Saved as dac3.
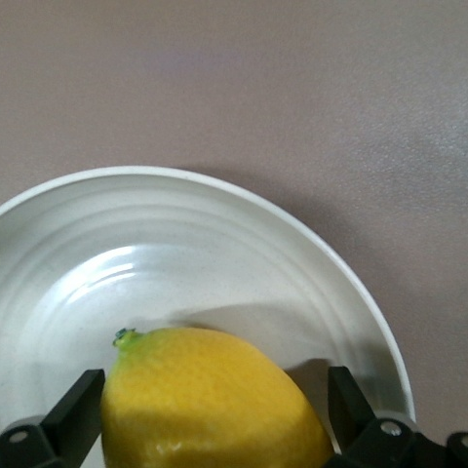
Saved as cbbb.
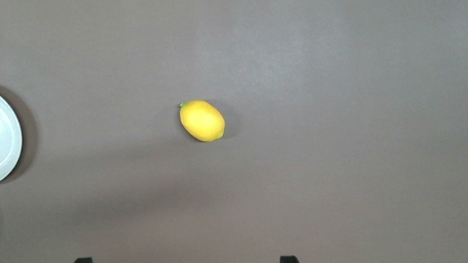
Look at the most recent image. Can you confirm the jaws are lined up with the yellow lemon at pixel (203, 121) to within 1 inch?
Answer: Nope.
